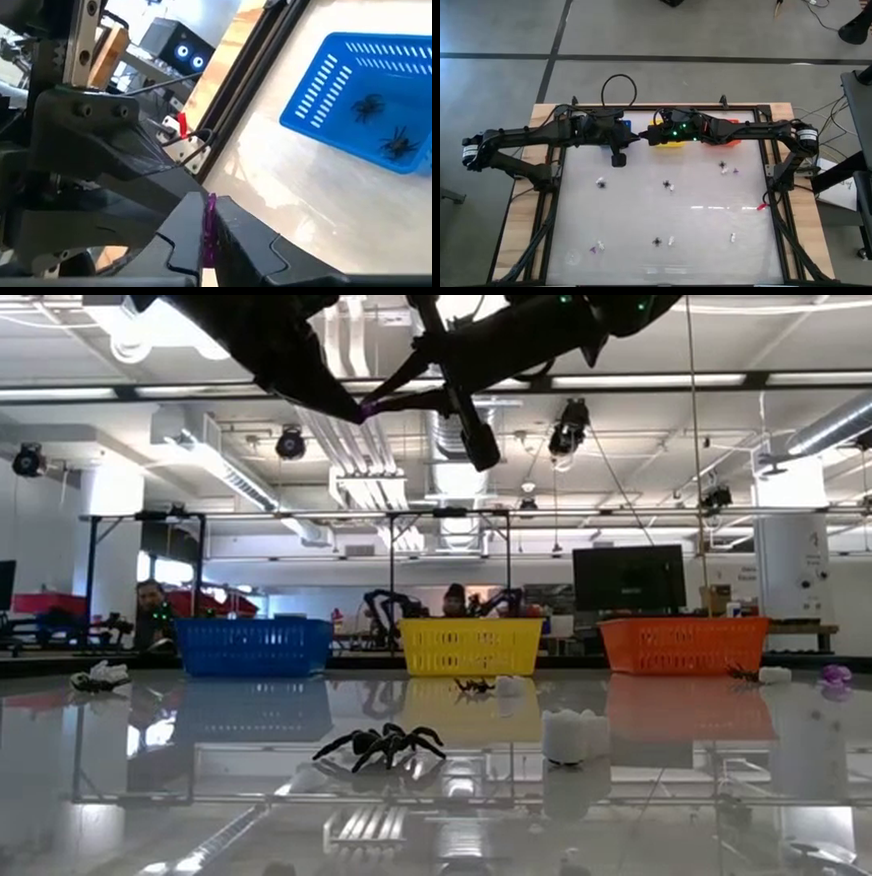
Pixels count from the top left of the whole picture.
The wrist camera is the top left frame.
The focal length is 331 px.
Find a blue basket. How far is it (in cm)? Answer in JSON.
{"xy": [387, 86], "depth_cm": 33.7}
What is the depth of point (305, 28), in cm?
47.4
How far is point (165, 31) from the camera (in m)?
1.841
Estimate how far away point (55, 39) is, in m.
0.130
